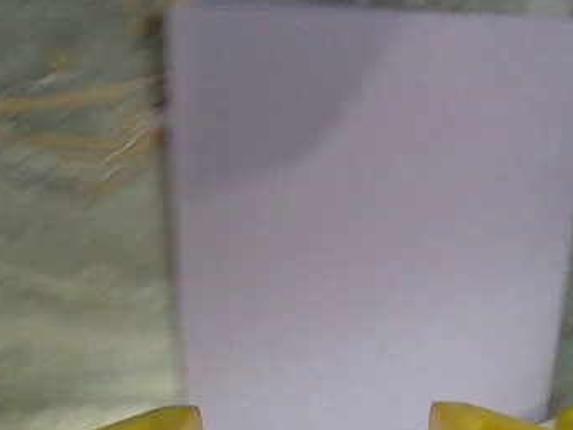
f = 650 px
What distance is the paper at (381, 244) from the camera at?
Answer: 5.7 in.
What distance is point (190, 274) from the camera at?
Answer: 4.5 in.
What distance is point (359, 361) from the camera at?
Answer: 5.8 in.
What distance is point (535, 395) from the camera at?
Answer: 7.9 in.
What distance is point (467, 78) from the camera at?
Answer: 6.2 in.
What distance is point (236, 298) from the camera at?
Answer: 4.8 in.
